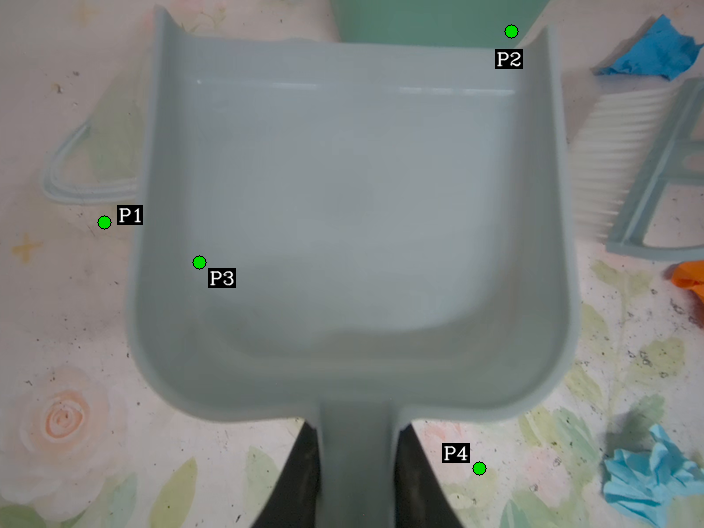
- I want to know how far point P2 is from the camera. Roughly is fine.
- About 25 cm
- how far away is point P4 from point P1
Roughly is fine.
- About 36 cm
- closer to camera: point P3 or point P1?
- Point P3
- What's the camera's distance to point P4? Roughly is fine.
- About 23 cm
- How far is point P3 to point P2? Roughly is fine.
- About 30 cm
